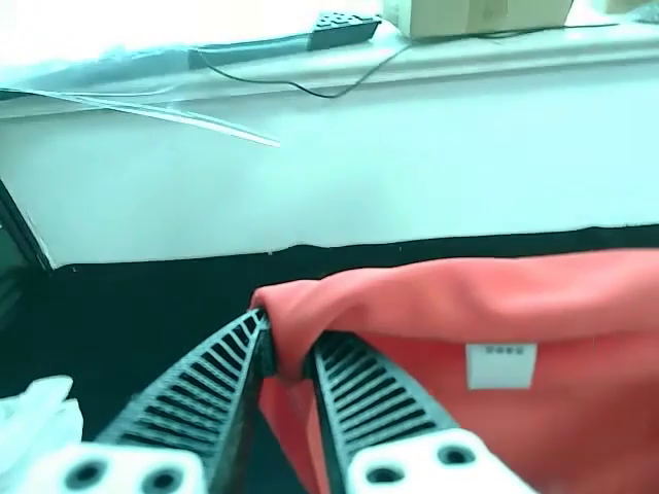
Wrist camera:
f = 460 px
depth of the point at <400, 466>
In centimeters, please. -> 7.3
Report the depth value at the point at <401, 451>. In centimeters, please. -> 7.5
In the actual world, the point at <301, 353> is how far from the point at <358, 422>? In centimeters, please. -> 3.3
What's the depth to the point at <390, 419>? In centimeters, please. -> 8.6
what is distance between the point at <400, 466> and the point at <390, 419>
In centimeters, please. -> 1.4
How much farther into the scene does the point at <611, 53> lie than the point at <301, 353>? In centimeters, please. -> 37.2
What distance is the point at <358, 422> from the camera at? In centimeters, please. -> 8.6
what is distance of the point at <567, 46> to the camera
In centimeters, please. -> 47.8
